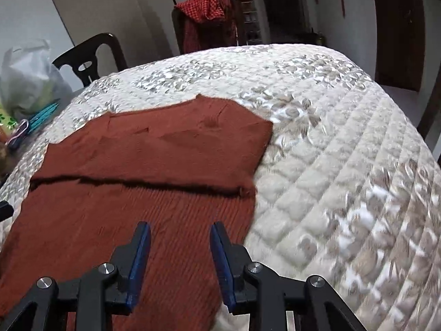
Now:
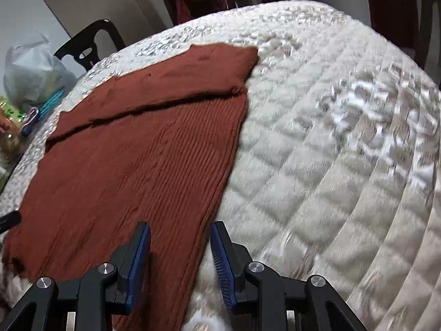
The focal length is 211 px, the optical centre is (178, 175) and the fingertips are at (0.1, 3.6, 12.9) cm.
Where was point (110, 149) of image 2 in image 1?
[98, 225]
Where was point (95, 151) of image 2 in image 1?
[81, 220]
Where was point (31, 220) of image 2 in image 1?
[14, 276]
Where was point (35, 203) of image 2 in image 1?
[18, 257]
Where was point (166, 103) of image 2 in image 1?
[163, 184]
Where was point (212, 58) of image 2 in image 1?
[220, 127]
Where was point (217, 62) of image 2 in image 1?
[225, 135]
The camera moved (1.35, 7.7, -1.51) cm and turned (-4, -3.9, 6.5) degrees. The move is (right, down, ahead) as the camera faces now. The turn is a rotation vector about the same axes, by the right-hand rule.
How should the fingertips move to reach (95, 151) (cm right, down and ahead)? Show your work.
Match in image 1: (81, 220)
Lens distortion: too large to triangulate
Estimated depth ≈ 24.4 cm
Right of the camera ≈ -10.3 cm
Down from the camera ≈ -2.9 cm
From the fingertips = (right, down, depth) - fingertips = (-10.3, -2.9, 24.4) - (0.1, 3.6, 12.9) = (-10.4, -6.5, 11.5) cm
Between the fingers? no
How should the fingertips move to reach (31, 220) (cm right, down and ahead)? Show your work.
Match in image 1: (14, 276)
Lens distortion: too large to triangulate
Estimated depth ≈ 22.6 cm
Right of the camera ≈ -19.7 cm
Down from the camera ≈ 6.0 cm
From the fingertips = (right, down, depth) - fingertips = (-19.7, 6.0, 22.6) - (0.1, 3.6, 12.9) = (-19.8, 2.4, 9.7) cm
Between the fingers? no
